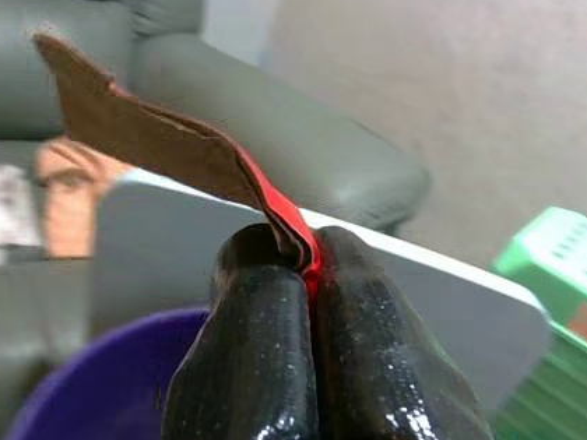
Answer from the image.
Need depth of the point at x=120, y=257 from the camera.
=> approximately 17.2 inches
Distance of the point at x=463, y=41 relative to the point at x=580, y=430?
=> approximately 27.9 inches
Say the depth of the point at x=316, y=333.
=> approximately 2.9 inches
When you look at this picture and think about how far things are from the camera, which would you say is nearer, the point at x=334, y=288 or the point at x=39, y=222?
=> the point at x=334, y=288
Now find how far the point at x=39, y=222 is from the point at x=120, y=257.
=> approximately 11.2 inches
Taking 39 inches as the threshold, is the point at x=580, y=430 beyond it from the camera? Return a boolean.
=> false
the camera and the point at x=463, y=41 less than 84 inches apart? Return a boolean.
=> true
